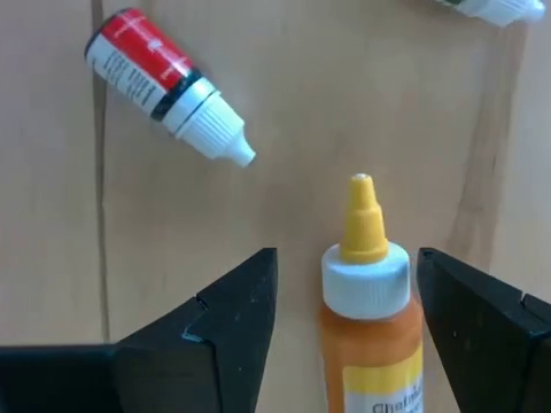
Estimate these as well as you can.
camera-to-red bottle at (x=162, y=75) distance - 9.3 centimetres
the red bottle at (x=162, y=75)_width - 1.7 centimetres
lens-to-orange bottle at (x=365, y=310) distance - 10.3 centimetres
